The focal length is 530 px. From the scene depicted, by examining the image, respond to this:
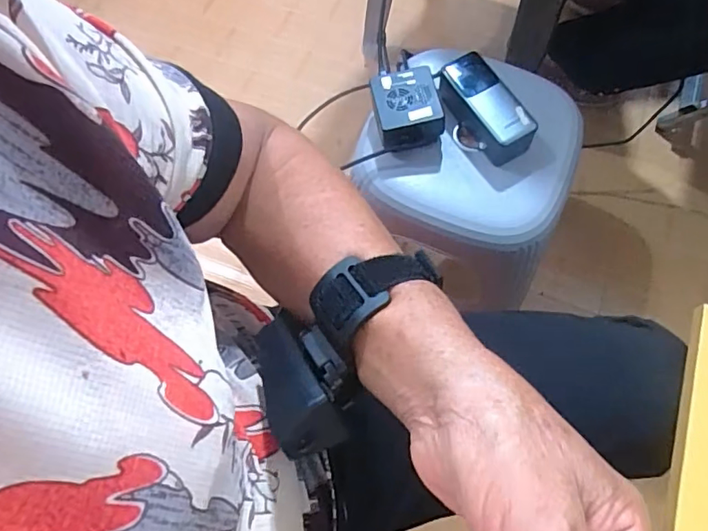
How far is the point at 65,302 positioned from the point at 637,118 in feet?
3.47

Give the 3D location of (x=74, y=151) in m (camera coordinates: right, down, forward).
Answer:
(-0.089, -0.037, 0.178)

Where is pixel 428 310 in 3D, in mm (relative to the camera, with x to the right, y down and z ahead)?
(32, 19, 225)

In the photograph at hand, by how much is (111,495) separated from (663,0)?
80.7cm

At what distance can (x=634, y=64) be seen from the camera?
750 mm

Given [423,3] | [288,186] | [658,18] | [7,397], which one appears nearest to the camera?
[7,397]

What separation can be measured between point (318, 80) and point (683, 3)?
2.173ft

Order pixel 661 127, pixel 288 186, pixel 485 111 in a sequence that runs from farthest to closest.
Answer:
1. pixel 661 127
2. pixel 485 111
3. pixel 288 186

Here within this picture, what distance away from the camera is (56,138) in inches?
6.81

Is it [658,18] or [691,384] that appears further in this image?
[658,18]

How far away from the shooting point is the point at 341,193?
0.28 metres

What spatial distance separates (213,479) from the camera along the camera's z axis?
211 mm

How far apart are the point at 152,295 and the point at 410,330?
101 millimetres

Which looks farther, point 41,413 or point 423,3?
point 423,3

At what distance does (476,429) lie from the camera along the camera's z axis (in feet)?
0.61

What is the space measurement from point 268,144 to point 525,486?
0.700 ft

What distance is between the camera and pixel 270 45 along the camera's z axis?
109.6cm

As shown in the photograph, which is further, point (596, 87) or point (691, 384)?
point (596, 87)

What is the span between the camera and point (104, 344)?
0.18 meters

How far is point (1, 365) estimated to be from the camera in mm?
155

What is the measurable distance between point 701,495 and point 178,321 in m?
0.31

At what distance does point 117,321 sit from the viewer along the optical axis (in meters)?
0.19

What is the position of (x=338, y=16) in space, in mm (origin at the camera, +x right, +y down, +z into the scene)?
(-30, -540, 1114)
